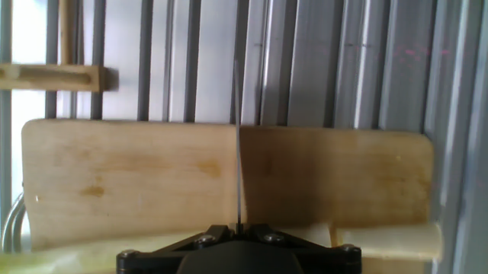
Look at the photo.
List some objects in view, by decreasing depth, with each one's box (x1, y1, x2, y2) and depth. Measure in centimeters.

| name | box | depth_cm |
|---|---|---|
| wooden cutting board | [22, 119, 433, 273] | 28.1 |
| wooden tool | [0, 0, 106, 92] | 26.8 |
| long pale green vegetable | [0, 231, 201, 274] | 26.8 |

